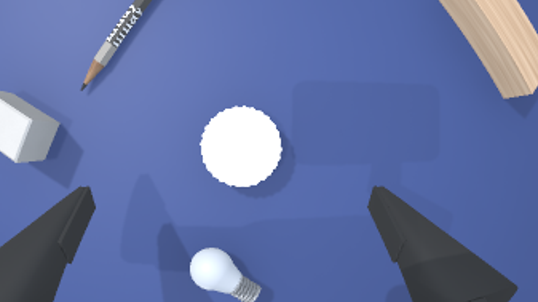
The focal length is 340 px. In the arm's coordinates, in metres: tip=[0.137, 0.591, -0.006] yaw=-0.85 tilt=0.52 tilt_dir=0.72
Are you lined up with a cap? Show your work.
Cap: pixel (241, 146)
Where the gripper would land: (231, 185)
Gap right in the picture ~ 0.004 m
Gap up in the picture ~ 0.020 m
Picture right, in the arm's axes = (cos(yaw), sin(yaw)) = (cos(-0.85), sin(-0.85)) = (0.660, -0.751)
Picture up, in the arm's axes = (-sin(yaw), cos(yaw)) = (0.751, 0.660)
Move = gap right * picture right + gap up * picture up = 0.004 * (0.660, -0.751) + 0.020 * (0.751, 0.660) = (0.018, 0.010) m
Target = tip + move = (0.137, 0.591) + (0.018, 0.010) = (0.155, 0.601) m
Distance to move = sqrt(0.018**2 + 0.010**2) = 0.021 m
Lined up (within 0.02 m)? 0.021 >= 0.02, so no
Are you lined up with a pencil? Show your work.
Pencil: pixel (141, 3)
Where the gripper would land: (231, 185)
Gap right in the picture ~ -0.047 m
Gap up in the picture ~ 0.090 m
Picture right, in the arm's axes = (cos(yaw), sin(yaw)) = (cos(-0.85), sin(-0.85)) = (0.660, -0.751)
Picture up, in the arm's axes = (-sin(yaw), cos(yaw)) = (0.751, 0.660)
Move = gap right * picture right + gap up * picture up = -0.047 * (0.660, -0.751) + 0.090 * (0.751, 0.660) = (0.037, 0.095) m
Target = tip + move = (0.137, 0.591) + (0.037, 0.095) = (0.174, 0.686) m
Distance to move = sqrt(0.037**2 + 0.095**2) = 0.102 m
Lined up (within 0.02 m)? 0.102 >= 0.02, so no
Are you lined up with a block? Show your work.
Block: pixel (13, 125)
Where the gripper would land: (231, 185)
Gap right in the picture ~ -0.102 m
Gap up in the picture ~ 0.027 m
Picture right, in the arm's axes = (cos(yaw), sin(yaw)) = (cos(-0.85), sin(-0.85)) = (0.660, -0.751)
Picture up, in the arm's axes = (-sin(yaw), cos(yaw)) = (0.751, 0.660)
Move = gap right * picture right + gap up * picture up = -0.102 * (0.660, -0.751) + 0.027 * (0.751, 0.660) = (-0.047, 0.094) m
Target = tip + move = (0.137, 0.591) + (-0.047, 0.094) = (0.090, 0.685) m
Distance to move = sqrt((-0.047)**2 + 0.094**2) = 0.105 m
Lined up (within 0.02 m)? 0.105 >= 0.02, so no
